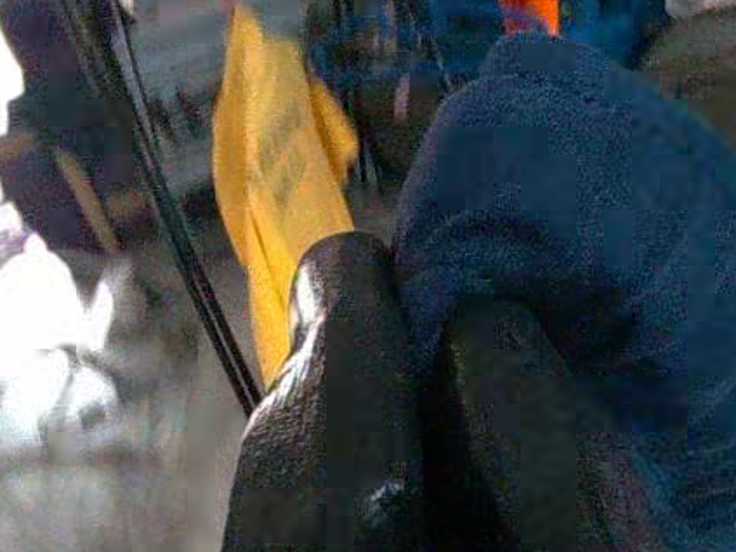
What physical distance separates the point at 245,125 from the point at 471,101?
548 mm

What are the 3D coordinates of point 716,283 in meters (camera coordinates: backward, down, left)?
(-0.089, 0.001, -0.043)

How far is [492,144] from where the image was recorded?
0.086 meters

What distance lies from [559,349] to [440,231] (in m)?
0.022

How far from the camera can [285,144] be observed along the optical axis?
702mm

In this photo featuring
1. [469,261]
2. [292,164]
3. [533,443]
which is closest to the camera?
[533,443]

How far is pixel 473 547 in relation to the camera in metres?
0.063

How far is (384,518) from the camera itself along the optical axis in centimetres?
5.7

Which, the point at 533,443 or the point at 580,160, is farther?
the point at 580,160

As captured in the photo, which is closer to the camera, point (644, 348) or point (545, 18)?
point (644, 348)

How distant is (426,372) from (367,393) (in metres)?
0.013

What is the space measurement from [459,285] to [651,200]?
0.026 metres

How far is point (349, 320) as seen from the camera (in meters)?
0.072

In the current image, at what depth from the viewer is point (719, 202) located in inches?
3.50

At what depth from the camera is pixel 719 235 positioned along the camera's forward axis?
0.290 ft

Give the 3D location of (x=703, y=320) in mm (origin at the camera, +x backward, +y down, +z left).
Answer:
(-89, 5, -42)

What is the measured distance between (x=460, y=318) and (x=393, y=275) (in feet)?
0.036

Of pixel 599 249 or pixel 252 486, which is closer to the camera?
pixel 252 486

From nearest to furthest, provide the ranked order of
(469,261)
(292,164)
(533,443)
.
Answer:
(533,443) < (469,261) < (292,164)

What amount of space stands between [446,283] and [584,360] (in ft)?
0.079

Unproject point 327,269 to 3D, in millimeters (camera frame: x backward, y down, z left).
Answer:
(-80, -1, 5)

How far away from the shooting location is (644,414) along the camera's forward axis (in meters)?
0.096

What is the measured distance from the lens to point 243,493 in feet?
0.209
